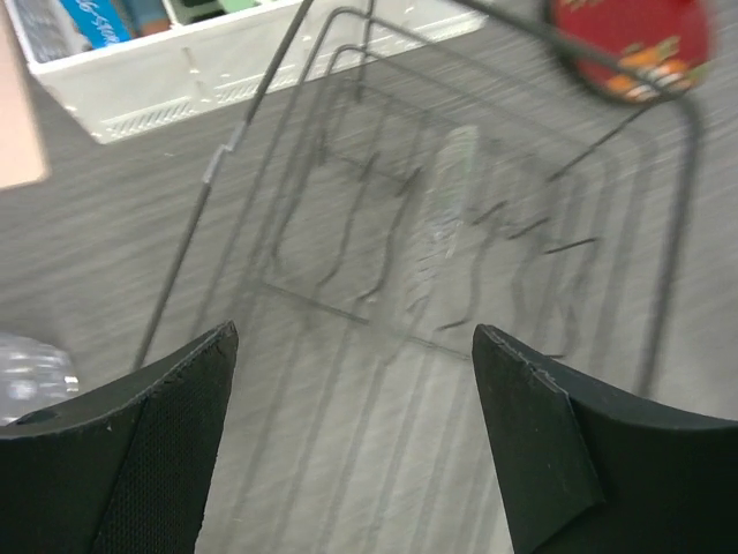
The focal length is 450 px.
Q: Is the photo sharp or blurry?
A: It is rather blurry, especially on the wire rack and the floor.
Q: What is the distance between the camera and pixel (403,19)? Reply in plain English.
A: Pixel (403,19) is at a depth of 33.4 centimetres.
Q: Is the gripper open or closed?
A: The gripper is open, with a wide gap between its two black fingers.
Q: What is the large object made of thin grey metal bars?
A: It is a wire rack.
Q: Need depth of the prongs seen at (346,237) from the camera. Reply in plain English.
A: Measured from the camera, the prongs seen at (346,237) are 34.7 centimetres away.
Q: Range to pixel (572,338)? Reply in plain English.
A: From the look of it, pixel (572,338) is 36.2 centimetres from the camera.
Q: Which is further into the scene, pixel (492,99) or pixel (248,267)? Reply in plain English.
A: In terms of distance to the camera, between pixel (492,99) and pixel (248,267) the larger belongs to pixel (492,99).
